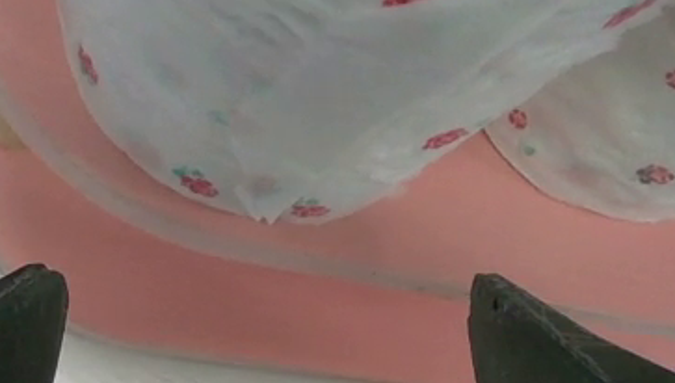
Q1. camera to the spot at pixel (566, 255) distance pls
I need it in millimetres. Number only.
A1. 227

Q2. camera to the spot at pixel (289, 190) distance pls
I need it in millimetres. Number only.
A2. 176

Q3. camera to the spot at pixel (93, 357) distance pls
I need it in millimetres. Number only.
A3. 356

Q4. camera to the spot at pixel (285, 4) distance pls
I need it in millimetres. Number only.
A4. 116

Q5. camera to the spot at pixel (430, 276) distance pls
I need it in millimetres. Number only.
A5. 211

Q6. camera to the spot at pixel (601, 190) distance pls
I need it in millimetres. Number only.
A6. 219

